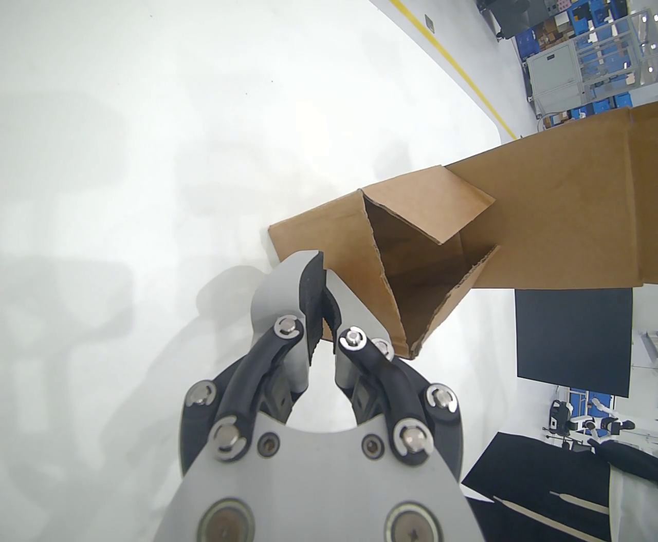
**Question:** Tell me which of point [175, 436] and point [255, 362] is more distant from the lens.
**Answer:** point [175, 436]

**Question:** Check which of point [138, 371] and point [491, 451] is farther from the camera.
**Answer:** point [491, 451]

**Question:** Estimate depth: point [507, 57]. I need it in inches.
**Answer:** 136.7 inches

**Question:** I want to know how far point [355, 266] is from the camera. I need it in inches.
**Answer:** 4.7 inches

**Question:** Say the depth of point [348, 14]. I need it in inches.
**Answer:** 8.7 inches

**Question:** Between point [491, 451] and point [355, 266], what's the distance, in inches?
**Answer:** 31.5 inches

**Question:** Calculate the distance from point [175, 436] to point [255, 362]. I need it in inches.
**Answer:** 3.5 inches

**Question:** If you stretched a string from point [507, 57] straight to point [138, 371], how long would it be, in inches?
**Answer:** 222.7 inches

